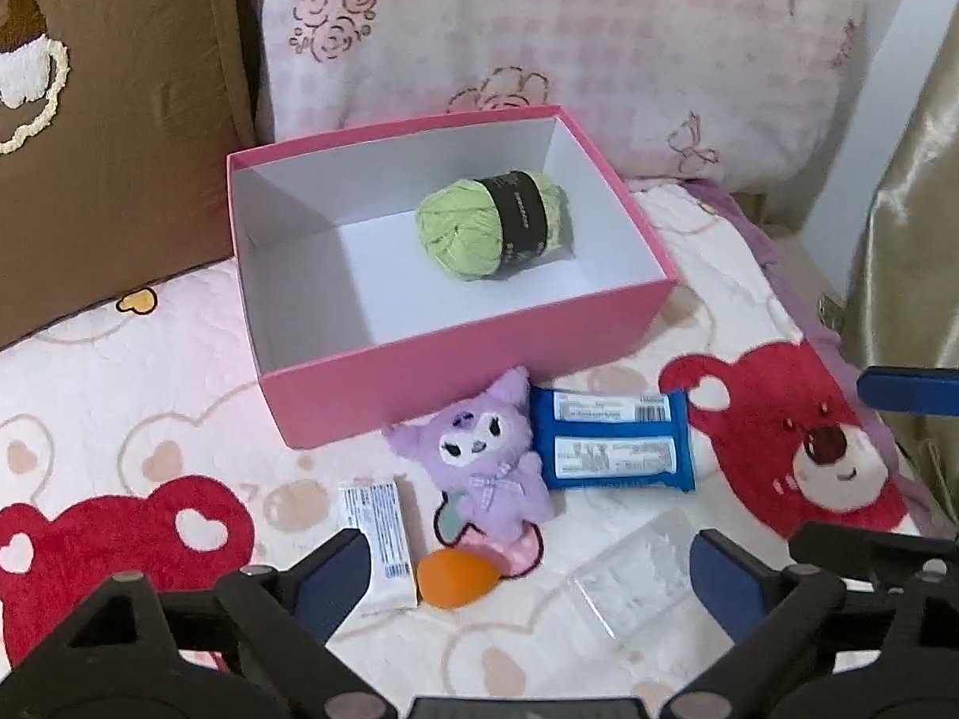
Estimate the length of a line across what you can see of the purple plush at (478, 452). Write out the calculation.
Actual size ≈ 10.1 cm
Opposite edges: (455, 403), (519, 538)
Size in pixels = √((519 − 455)² + (538 − 403)²) = 149 px
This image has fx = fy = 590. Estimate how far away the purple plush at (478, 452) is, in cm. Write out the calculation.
Depth = focal length × actual size ÷ size in pixels = 590 × 10.1 ÷ 149 = 40.0 cm
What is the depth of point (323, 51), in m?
0.358
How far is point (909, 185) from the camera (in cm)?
59.0
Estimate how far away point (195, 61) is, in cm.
31.5
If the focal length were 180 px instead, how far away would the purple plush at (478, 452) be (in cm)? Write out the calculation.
Depth = focal length × actual size ÷ size in pixels = 180 × 10.1 ÷ 149 = 12.2 cm
